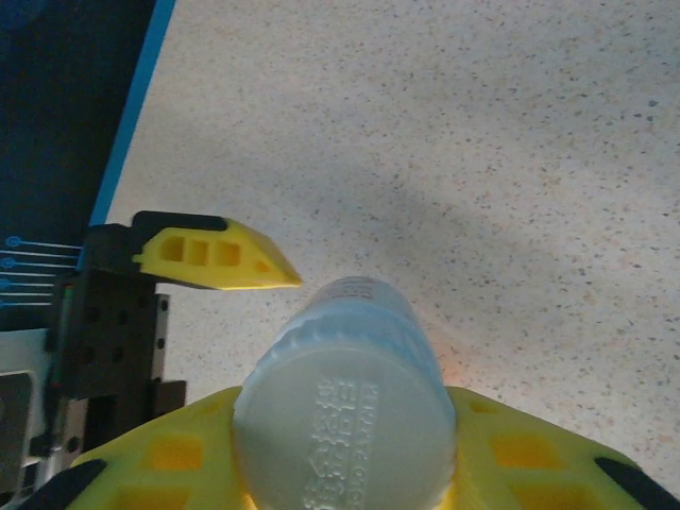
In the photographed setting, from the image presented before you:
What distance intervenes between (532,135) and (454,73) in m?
0.083

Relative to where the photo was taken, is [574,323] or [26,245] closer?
[574,323]

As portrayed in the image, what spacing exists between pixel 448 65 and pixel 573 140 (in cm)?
11.5

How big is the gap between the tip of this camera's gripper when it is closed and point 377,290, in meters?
0.033

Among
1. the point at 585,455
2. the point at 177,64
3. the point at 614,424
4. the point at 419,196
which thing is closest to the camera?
the point at 585,455

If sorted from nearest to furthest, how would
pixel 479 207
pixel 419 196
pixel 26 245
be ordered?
pixel 479 207
pixel 419 196
pixel 26 245

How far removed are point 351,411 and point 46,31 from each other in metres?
0.709

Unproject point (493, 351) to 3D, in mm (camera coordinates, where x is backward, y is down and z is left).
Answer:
(-282, 63, -104)

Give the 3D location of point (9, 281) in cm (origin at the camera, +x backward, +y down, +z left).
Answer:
(-65.1, 3.4, 52.6)

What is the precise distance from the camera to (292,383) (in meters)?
0.073

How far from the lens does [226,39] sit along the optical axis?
1.637 feet

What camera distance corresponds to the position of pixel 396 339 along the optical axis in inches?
3.01

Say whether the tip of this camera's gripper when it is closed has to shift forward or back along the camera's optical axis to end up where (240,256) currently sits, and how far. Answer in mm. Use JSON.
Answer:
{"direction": "forward", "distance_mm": 76}

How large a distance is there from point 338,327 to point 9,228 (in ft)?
2.438

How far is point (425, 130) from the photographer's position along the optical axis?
0.329 metres

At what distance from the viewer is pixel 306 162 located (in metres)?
0.402

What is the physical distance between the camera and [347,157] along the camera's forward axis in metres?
0.373

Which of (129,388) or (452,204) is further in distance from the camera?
(452,204)

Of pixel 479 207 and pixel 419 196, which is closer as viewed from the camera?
pixel 479 207

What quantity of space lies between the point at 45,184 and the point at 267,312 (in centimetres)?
46.7

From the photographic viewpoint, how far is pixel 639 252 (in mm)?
239

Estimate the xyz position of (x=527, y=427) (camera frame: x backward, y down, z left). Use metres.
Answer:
(-0.073, 0.030, -0.033)

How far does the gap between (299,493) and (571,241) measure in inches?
9.67

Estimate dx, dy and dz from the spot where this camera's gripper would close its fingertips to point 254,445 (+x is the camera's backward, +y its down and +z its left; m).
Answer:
(0.017, -0.001, 0.017)

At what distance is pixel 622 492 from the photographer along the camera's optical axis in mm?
58

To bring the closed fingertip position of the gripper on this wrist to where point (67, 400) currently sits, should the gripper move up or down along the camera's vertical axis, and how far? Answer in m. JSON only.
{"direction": "down", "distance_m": 0.019}

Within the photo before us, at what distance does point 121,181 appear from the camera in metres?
0.625
